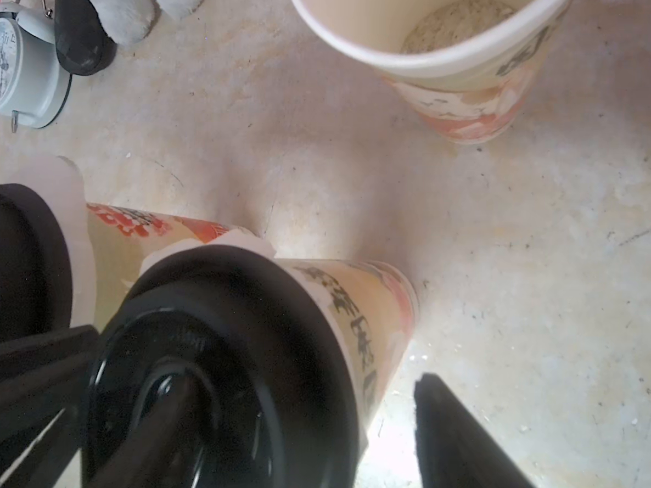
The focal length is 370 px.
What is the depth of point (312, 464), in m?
0.09
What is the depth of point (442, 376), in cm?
23.9
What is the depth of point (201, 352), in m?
0.09
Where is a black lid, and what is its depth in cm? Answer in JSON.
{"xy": [217, 318], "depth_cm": 9.0}
